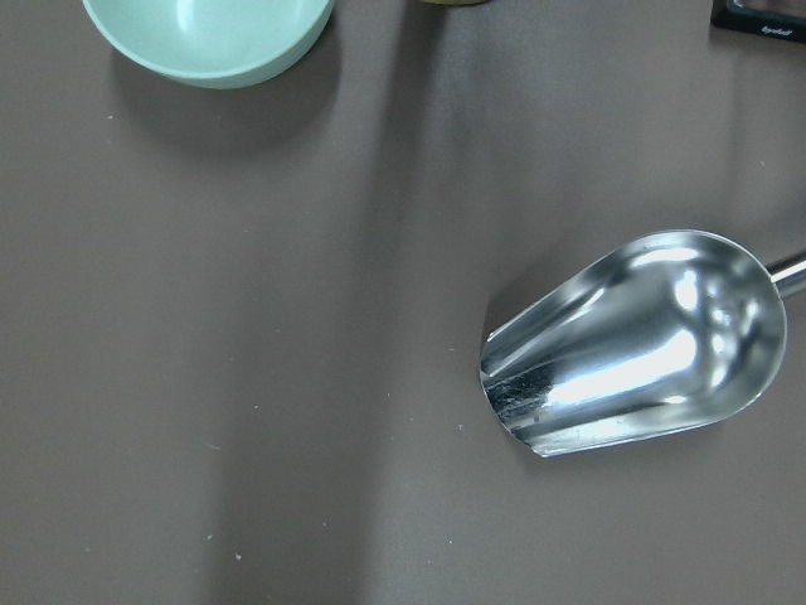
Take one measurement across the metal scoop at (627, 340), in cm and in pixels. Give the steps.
Actual size ~ 15.0 cm
Opposite edges: (480, 372), (783, 308)
Apparent size = sqrt((783 - 480)**2 + (372 - 308)**2) = 310 px
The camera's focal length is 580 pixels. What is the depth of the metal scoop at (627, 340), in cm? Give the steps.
Depth = focal length * actual size / apparent size = 580 * 15.0 / 310 = 28.1 cm
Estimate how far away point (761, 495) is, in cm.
31.4
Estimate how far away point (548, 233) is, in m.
0.326
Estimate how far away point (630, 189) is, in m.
0.326
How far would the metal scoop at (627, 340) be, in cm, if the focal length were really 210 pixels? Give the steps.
Depth = focal length * actual size / apparent size = 210 * 15.0 / 310 = 10.2 cm
